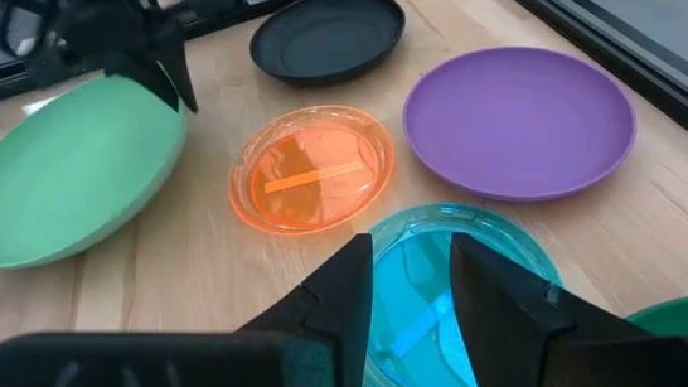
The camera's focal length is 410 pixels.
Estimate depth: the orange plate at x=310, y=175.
roughly 38.5 centimeters
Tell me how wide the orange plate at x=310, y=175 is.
roughly 16.1 centimeters
